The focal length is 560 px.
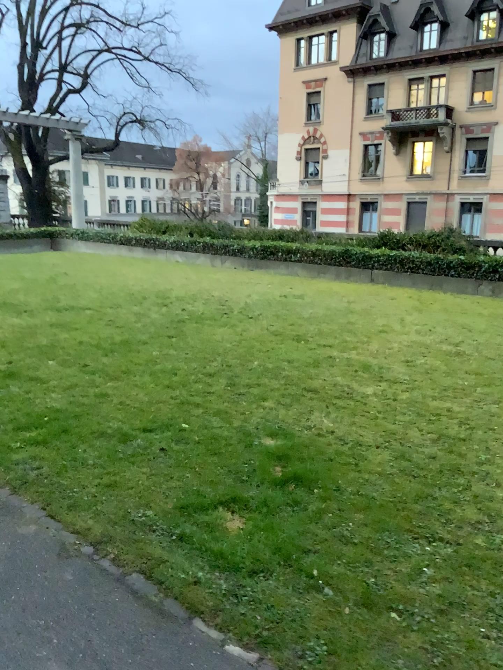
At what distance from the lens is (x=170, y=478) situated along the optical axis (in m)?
3.12

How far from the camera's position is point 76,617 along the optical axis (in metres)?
2.07

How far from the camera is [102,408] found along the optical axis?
4.16 meters

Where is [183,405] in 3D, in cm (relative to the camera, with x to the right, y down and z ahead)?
(-51, 59, 424)

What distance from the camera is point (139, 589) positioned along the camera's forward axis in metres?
2.23

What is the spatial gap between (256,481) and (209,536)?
564 mm

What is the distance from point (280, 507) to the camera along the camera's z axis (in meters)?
2.81

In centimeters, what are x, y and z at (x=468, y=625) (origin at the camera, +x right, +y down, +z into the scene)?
(78, 107, 200)

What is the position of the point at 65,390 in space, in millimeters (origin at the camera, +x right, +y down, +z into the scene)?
(-1501, 507, 4527)

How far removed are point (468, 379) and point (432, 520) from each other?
2.44 metres

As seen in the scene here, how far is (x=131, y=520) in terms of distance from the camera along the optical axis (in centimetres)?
270

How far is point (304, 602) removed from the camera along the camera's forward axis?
214cm

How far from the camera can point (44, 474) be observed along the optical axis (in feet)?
10.5

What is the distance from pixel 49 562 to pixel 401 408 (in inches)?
106

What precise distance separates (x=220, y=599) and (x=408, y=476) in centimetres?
141

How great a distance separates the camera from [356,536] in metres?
2.57

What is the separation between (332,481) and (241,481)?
0.50 m
